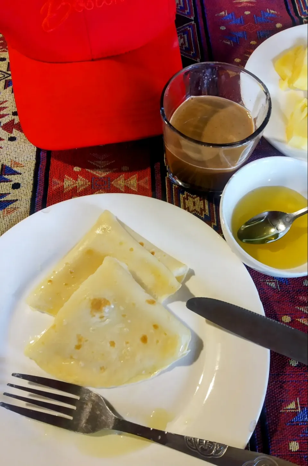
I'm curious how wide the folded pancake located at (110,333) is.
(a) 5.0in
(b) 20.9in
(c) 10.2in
(a) 5.0in
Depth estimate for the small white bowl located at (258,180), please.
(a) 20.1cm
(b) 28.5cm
(b) 28.5cm
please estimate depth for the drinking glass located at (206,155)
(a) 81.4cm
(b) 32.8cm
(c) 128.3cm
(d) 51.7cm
(b) 32.8cm
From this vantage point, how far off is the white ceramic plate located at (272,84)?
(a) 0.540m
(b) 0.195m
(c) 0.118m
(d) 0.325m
(d) 0.325m
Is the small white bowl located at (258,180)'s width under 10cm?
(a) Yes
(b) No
(a) Yes
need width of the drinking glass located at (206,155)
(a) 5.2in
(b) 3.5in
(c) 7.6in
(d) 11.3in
(b) 3.5in
